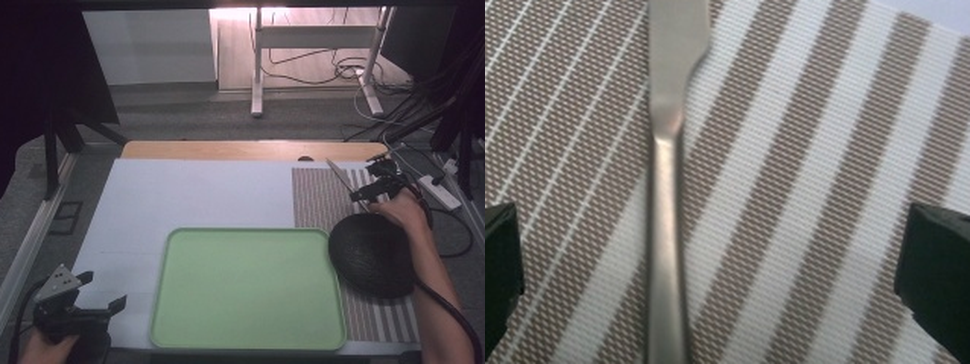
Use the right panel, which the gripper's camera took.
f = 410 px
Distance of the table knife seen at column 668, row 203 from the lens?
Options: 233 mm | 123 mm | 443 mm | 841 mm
123 mm
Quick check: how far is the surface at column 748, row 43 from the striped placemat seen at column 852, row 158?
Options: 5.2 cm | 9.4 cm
5.2 cm
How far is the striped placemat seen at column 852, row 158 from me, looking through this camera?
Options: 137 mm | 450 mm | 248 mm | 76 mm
137 mm
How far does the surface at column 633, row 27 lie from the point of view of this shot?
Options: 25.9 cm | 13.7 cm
13.7 cm
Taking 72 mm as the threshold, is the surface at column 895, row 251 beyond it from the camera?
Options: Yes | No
Yes
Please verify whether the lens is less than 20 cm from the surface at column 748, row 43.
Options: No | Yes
Yes
